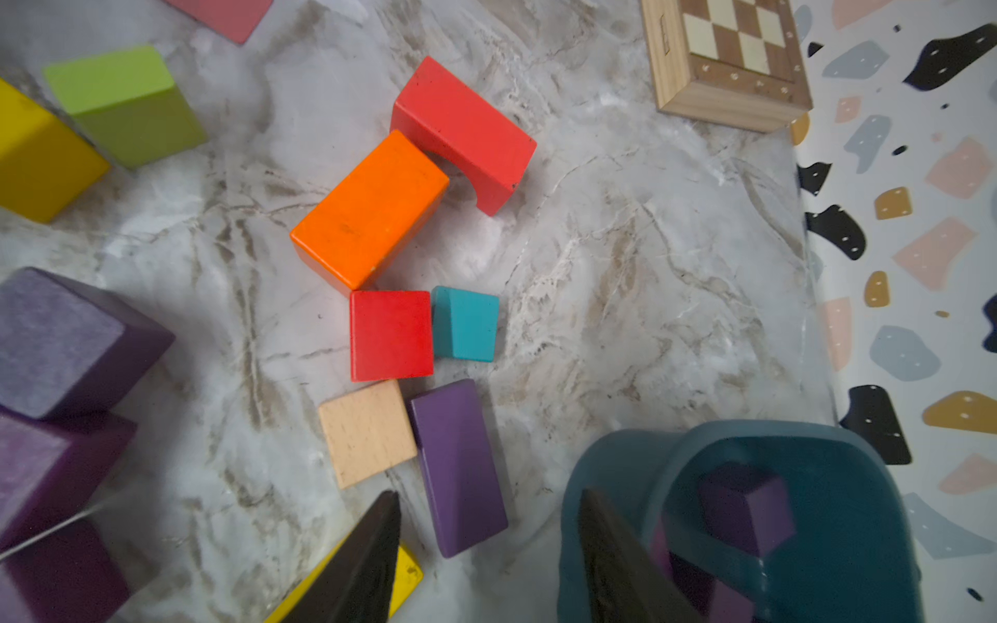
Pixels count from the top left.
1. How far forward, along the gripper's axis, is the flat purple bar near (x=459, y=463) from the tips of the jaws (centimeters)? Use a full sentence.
Ignoring sideways offset, the flat purple bar near (x=459, y=463) is ahead of the fingertips along the gripper's axis by 4.1 cm.
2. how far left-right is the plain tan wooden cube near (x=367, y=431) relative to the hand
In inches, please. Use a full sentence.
Taken left-right from the claw, the plain tan wooden cube near (x=367, y=431) is located 1.8 in left.
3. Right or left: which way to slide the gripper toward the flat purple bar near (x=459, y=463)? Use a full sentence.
The flat purple bar near (x=459, y=463) is positioned to the gripper's left.
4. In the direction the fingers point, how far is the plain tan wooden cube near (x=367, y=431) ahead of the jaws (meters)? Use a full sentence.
The approach-axis offset between the TCP and the plain tan wooden cube near (x=367, y=431) is 0.034 m.
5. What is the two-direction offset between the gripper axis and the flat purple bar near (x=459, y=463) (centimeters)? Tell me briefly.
You'd move 1.4 cm left and 3.1 cm down.
